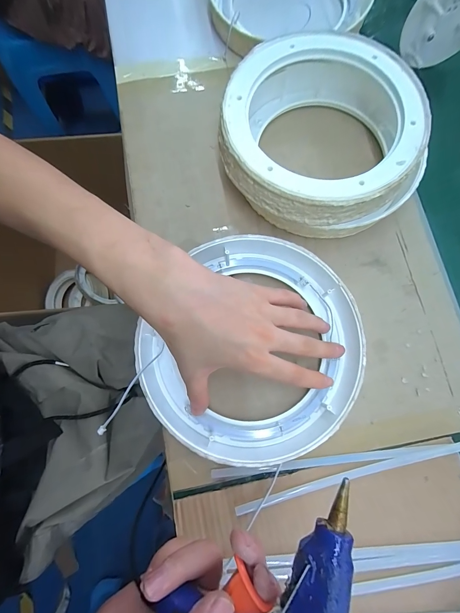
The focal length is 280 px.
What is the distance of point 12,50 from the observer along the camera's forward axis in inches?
29.72

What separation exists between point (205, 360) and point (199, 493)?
147 millimetres

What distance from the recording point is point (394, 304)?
30.8 centimetres

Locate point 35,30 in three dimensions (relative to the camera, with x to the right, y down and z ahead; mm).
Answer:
(-484, -686, 691)

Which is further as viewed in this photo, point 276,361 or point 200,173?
point 200,173

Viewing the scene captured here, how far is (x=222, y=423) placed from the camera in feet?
0.90

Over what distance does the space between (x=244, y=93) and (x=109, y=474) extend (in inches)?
17.93

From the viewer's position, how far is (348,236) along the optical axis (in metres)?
0.32

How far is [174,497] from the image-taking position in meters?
0.27

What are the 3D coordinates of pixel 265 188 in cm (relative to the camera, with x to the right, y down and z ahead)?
(3.4, -11.3, 26.7)

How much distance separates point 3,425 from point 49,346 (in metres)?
0.10

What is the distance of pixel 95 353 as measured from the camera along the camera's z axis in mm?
364

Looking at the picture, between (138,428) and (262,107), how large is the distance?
453 mm

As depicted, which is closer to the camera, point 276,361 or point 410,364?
point 276,361

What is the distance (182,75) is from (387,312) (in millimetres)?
397

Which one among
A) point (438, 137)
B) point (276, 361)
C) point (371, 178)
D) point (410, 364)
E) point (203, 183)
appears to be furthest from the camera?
point (438, 137)

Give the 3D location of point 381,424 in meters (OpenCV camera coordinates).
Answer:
(0.153, 0.119, 0.280)

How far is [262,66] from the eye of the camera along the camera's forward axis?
11.46 inches

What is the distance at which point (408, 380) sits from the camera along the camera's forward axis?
0.29m

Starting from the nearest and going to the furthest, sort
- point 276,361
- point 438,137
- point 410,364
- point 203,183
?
point 276,361 < point 410,364 < point 203,183 < point 438,137

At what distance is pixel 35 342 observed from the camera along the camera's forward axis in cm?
37.7

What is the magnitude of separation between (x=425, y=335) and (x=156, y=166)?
1.203ft

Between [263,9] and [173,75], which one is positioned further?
[263,9]
